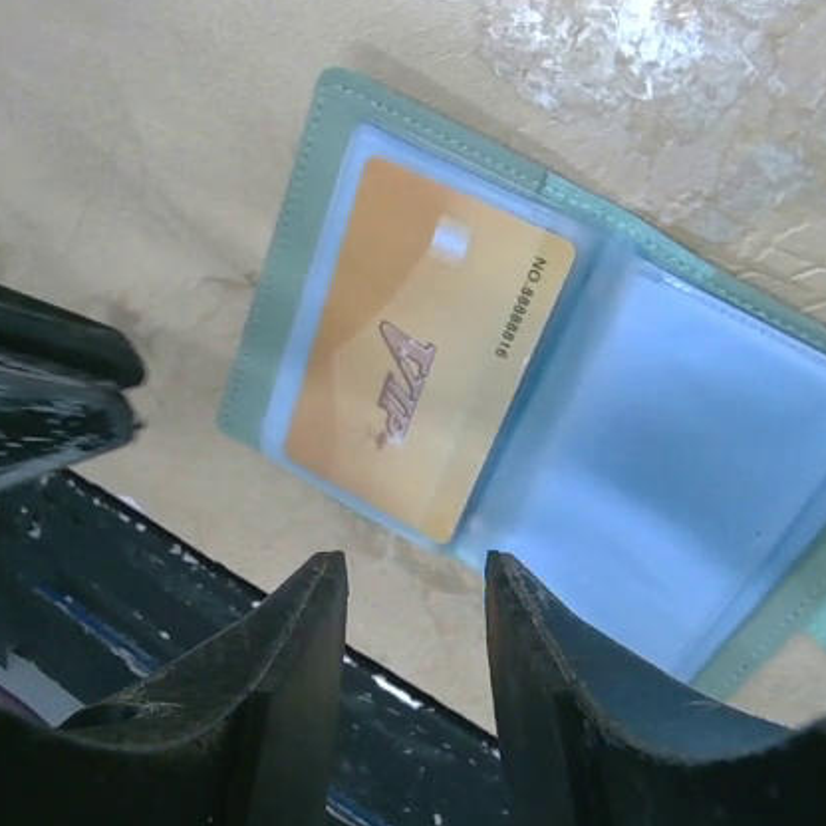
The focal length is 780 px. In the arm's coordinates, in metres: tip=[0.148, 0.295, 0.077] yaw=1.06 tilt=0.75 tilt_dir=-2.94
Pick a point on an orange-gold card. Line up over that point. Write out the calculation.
Orange-gold card: at (445, 286)
Spot straight below the gripper: (528, 486)
Offset right in the picture ≈ -0.023 m
Offset up in the picture ≈ 0.047 m
Picture right, in the arm's axes = (cos(yaw), sin(yaw)) = (cos(1.06), sin(1.06)) = (0.489, 0.872)
Picture up, in the arm's axes = (-sin(yaw), cos(yaw)) = (-0.872, 0.489)
Move = offset right · picture right + offset up · picture up = -0.023 · (0.489, 0.872) + 0.047 · (-0.872, 0.489) = (-0.052, 0.003) m
Target = tip + move = (0.148, 0.295) + (-0.052, 0.003) = (0.096, 0.298) m
Distance to move = √((-0.052)² + 0.003²) = 0.052 m
Lined up before moving (within 0.02 m)? 0.052 ≥ 0.02, so no
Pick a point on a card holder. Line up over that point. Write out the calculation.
Card holder: at (691, 455)
Spot straight below the gripper: (528, 486)
Offset right in the picture ≈ 0.039 m
Offset up in the picture ≈ 0.015 m
Picture right, in the arm's axes = (cos(yaw), sin(yaw)) = (cos(1.06), sin(1.06)) = (0.489, 0.872)
Picture up, in the arm's axes = (-sin(yaw), cos(yaw)) = (-0.872, 0.489)
Move = offset right · picture right + offset up · picture up = 0.039 · (0.489, 0.872) + 0.015 · (-0.872, 0.489) = (0.006, 0.041) m
Target = tip + move = (0.148, 0.295) + (0.006, 0.041) = (0.154, 0.336) m
Distance to move = √(0.006² + 0.041²) = 0.041 m
Lined up before moving (within 0.02 m)? 0.041 ≥ 0.02, so no
